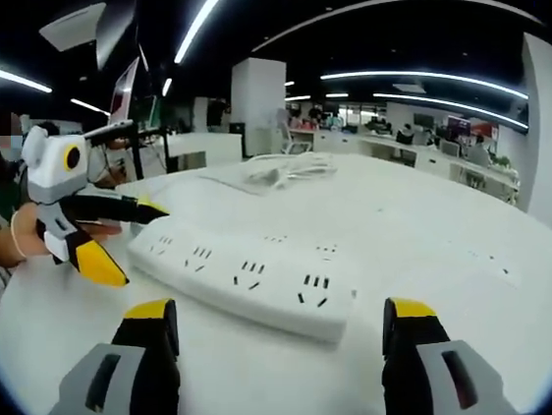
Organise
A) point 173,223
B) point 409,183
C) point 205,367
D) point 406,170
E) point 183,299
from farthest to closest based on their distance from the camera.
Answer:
point 406,170 → point 409,183 → point 173,223 → point 183,299 → point 205,367

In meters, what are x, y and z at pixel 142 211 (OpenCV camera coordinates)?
(-0.160, 0.004, 0.213)

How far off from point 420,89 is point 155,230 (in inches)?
207.17

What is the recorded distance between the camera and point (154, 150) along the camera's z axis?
64.39 inches

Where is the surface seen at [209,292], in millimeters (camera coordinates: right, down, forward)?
(-48, 60, 134)

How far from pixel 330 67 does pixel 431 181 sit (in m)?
4.880

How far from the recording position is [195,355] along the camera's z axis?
9.8 centimetres

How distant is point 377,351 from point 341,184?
1.236 ft

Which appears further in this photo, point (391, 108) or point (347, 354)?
point (391, 108)

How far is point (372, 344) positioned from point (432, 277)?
105mm

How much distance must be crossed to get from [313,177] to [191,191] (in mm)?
275

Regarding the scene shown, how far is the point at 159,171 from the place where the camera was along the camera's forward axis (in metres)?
1.717

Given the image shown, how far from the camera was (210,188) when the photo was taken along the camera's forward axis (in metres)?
0.406

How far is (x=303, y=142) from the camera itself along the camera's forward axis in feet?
10.410

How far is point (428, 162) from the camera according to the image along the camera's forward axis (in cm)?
163.1

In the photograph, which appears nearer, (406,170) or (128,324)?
(128,324)

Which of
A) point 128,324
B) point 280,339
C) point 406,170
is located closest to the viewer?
point 128,324

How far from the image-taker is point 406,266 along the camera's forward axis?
174mm

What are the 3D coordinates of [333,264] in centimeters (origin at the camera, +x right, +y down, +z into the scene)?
(4.1, 4.0, 13.9)

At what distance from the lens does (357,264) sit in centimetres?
18.5

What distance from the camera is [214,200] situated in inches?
13.53

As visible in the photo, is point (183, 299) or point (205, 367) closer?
point (205, 367)

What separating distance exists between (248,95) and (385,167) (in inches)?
163.52
